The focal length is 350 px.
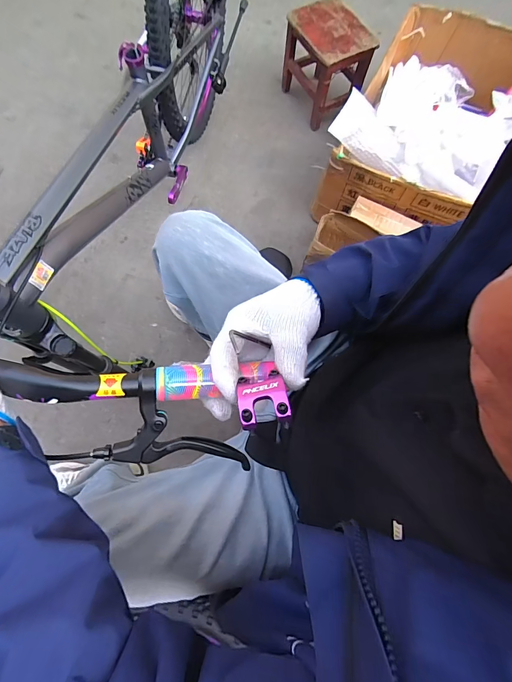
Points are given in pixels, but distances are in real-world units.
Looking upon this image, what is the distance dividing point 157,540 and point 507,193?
473 mm

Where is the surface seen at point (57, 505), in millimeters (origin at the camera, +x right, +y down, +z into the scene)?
(-161, 128, 284)

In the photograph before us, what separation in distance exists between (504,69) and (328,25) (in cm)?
51.7

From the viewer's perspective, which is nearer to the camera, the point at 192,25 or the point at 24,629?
the point at 24,629

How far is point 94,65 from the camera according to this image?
122.1 cm

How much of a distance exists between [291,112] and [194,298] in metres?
1.017

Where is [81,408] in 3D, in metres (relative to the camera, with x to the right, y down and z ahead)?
(-0.479, 0.171, 0.942)

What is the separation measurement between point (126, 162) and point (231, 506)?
1151 millimetres

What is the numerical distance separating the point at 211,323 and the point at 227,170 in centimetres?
80.1

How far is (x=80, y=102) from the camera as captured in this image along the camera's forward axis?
114.6cm

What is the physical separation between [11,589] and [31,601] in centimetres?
1.6

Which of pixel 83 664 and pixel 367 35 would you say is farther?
pixel 367 35

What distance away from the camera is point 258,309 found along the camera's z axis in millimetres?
348

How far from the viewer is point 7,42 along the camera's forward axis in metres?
1.198

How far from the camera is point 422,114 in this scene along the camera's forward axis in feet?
3.008

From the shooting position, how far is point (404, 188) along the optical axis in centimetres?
83.1

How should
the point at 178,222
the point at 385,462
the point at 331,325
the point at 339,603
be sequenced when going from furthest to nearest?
the point at 178,222
the point at 331,325
the point at 385,462
the point at 339,603

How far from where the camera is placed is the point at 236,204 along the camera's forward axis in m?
1.119

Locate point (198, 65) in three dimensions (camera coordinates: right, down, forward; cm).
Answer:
(-18.3, -86.5, 100.4)

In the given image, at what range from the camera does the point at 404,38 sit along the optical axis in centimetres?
97.4

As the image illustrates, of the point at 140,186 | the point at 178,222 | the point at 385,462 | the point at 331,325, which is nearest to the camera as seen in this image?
the point at 385,462

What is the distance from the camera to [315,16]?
951mm

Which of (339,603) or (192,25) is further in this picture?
(192,25)
